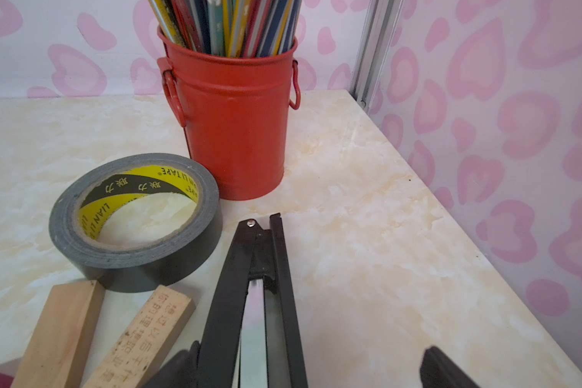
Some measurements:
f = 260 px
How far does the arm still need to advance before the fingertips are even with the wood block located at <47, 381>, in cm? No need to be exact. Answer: 2
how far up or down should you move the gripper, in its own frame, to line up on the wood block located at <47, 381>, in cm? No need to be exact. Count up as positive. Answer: -5
